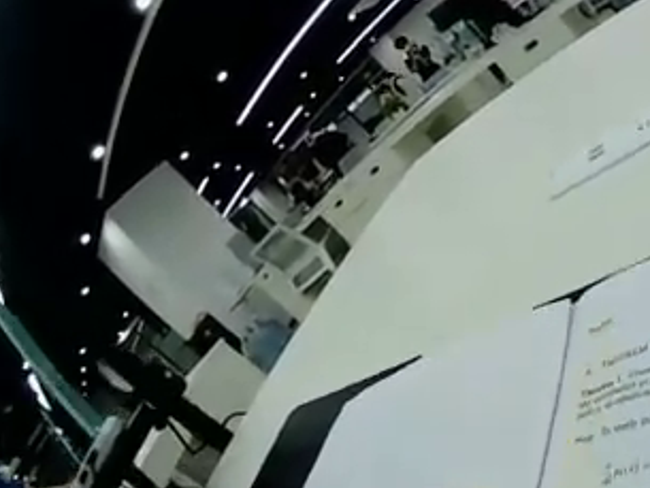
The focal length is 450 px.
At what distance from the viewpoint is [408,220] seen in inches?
23.46

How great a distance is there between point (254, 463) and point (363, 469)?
0.209 meters

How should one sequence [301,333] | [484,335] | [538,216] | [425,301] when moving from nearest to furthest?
[484,335] → [538,216] → [425,301] → [301,333]

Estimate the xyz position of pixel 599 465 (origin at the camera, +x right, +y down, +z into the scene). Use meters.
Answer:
(0.073, 0.060, 0.095)

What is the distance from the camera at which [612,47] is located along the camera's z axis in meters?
0.465

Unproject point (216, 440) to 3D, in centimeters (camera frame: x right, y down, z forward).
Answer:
(-15.8, 25.2, 55.6)

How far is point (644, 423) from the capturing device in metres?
0.091

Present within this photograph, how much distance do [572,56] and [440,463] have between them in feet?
2.310

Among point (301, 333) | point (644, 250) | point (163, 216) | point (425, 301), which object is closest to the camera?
point (644, 250)

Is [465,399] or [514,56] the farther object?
[514,56]

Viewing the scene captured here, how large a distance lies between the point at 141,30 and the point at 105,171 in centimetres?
164.8

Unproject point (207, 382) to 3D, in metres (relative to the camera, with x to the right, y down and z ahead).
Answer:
(-0.533, 0.573, 1.861)

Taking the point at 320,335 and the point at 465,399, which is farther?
the point at 320,335

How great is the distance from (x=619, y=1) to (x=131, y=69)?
4.261 meters

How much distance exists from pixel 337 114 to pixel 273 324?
2836 mm

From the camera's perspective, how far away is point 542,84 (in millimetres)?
612

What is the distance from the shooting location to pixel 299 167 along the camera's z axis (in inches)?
207.15

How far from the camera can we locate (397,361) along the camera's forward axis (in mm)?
287

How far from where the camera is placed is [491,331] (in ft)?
0.669

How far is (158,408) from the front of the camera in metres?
0.513

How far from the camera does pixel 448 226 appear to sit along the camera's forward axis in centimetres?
42.1

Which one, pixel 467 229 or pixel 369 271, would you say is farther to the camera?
pixel 369 271

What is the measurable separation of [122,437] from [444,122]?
2985mm
